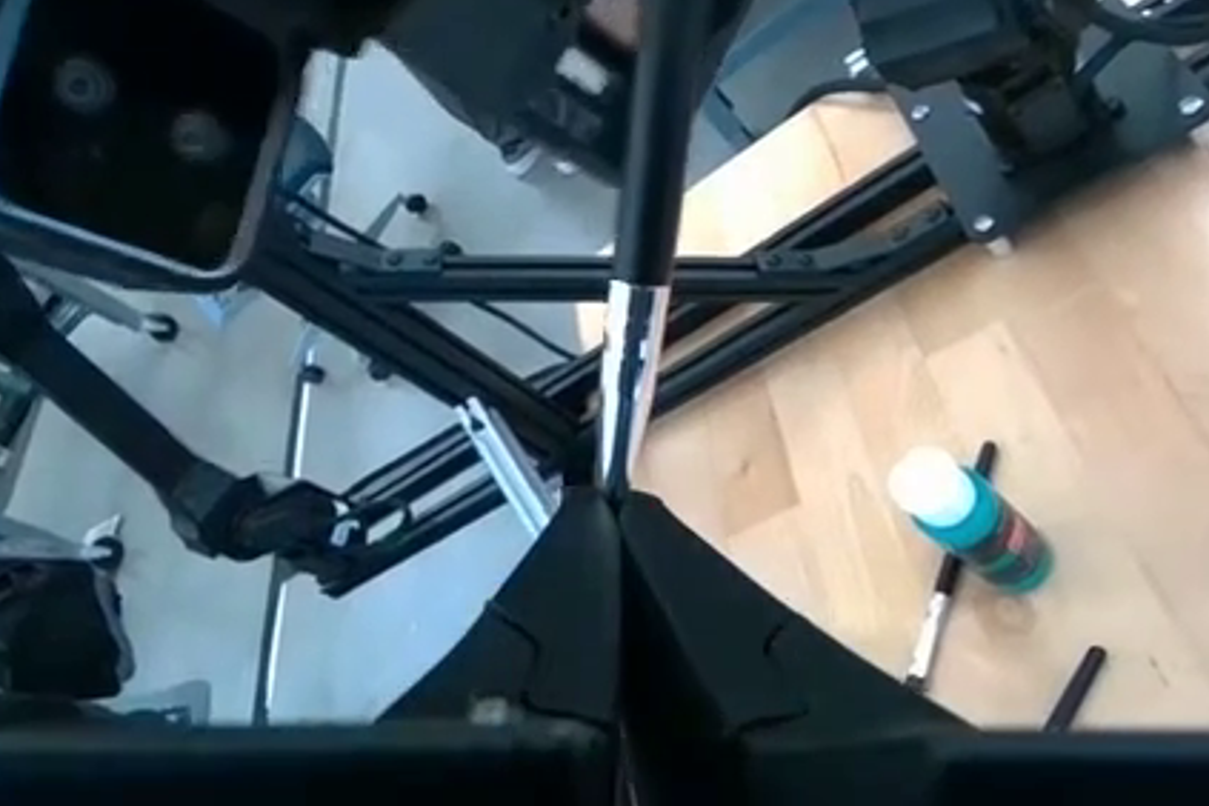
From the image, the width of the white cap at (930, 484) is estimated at 3 centimetres.
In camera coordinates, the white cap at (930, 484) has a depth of 38 centimetres.
